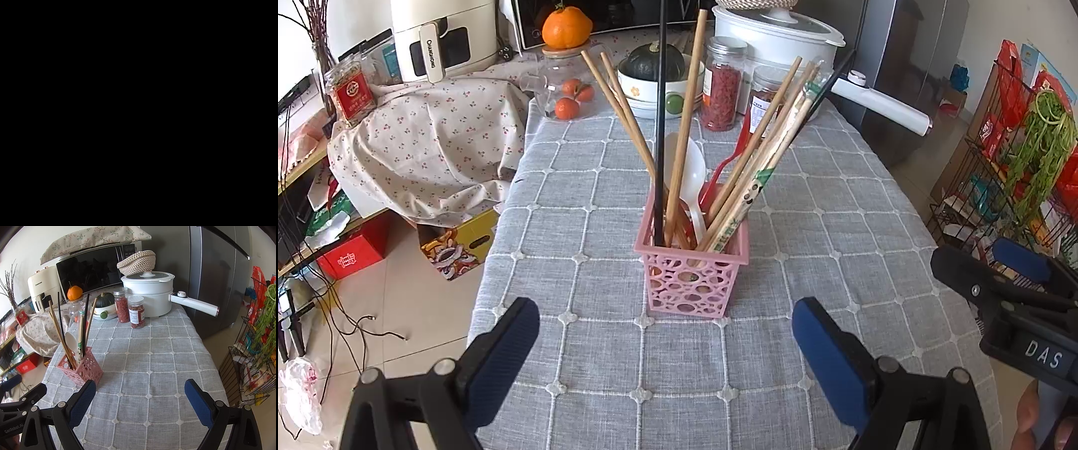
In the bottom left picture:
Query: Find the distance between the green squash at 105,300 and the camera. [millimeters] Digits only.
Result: 485
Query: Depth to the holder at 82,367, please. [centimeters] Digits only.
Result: 21.8
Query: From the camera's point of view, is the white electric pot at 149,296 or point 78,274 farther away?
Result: point 78,274
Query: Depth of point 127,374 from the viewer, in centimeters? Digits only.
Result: 29.7
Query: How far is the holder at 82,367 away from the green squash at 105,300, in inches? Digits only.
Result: 14.1
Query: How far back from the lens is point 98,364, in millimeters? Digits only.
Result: 284
